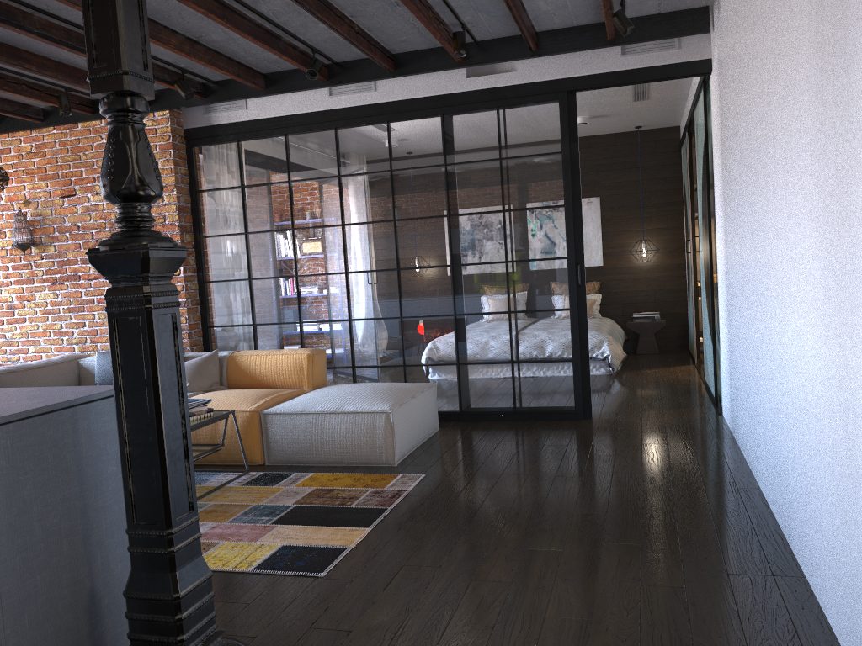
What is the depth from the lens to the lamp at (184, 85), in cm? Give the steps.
Opposite edges: (180, 73), (193, 97)
True size across the view ≈ 19.6 cm
Size in pixels = √((193 − 180)² + (97 − 73)²) = 27 px
Focal length ≈ 750 px
Depth = focal length × true size / size in pixels = 750 × 19.6 / 27 = 544.4 cm
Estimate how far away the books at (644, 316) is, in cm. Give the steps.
Opposite edges: (632, 316), (659, 315)
True size across the view ≈ 33.5 cm
Size in pixels = √((659 − 632)² + (316 − 315)²) = 27 px
Depth = focal length × true size / size in pixels = 750 × 33.5 / 27 = 930.6 cm
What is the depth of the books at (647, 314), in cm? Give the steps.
Opposite edges: (632, 315), (659, 313)
True size across the view ≈ 32.6 cm
Size in pixels = √((659 − 632)² + (315 − 313)²) = 27 px
Depth = focal length × true size / size in pixels = 750 × 32.6 / 27 = 905.6 cm
